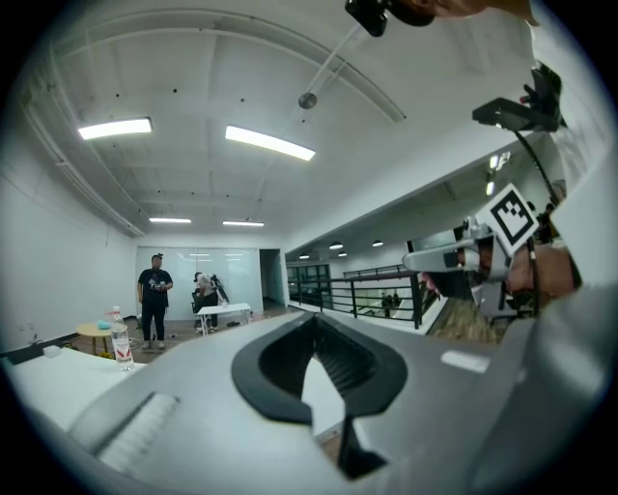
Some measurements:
The surface at [349, 148] lies at roughly 2.64 meters from the camera.
A straight line from the surface at [237, 150] to the surface at [349, 148] would be 2.26 meters long.
The camera's distance to the surface at [236, 169] comes out to 2.92 meters.
A string stretched from the surface at [309, 231] to the surface at [294, 200] would measure 1.31 meters.
The camera is separated from the surface at [237, 150] by 2.40 meters.
